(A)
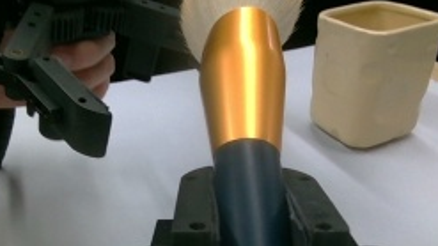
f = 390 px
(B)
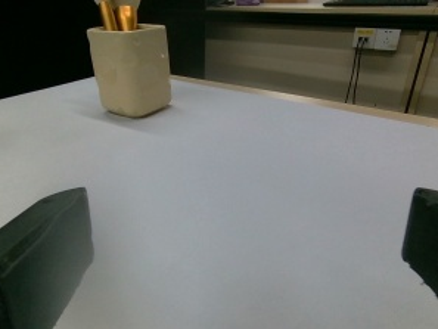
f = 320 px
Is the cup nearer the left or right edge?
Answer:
Left
